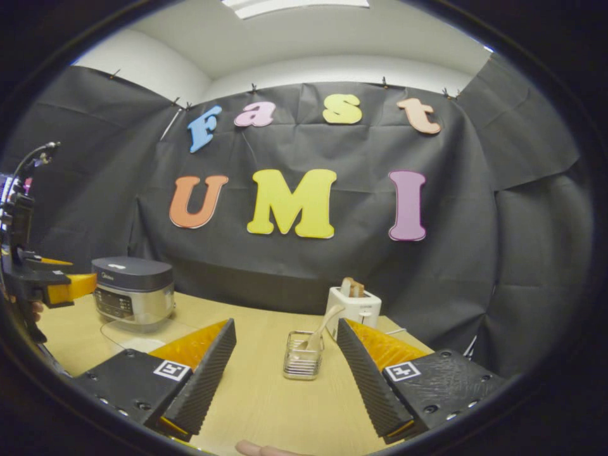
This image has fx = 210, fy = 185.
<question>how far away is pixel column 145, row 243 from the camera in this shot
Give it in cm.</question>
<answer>Looks like 87.8 centimetres.</answer>
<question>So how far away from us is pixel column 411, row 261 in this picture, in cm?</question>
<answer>Roughly 71.1 centimetres from the viewpoint.</answer>
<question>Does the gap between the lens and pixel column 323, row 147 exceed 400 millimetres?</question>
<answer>yes</answer>
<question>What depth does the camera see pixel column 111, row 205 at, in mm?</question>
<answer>Maybe 755 millimetres.</answer>
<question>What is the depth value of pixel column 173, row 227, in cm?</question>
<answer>I'd say 86.3 centimetres.</answer>
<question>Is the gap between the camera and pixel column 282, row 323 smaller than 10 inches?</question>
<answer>no</answer>
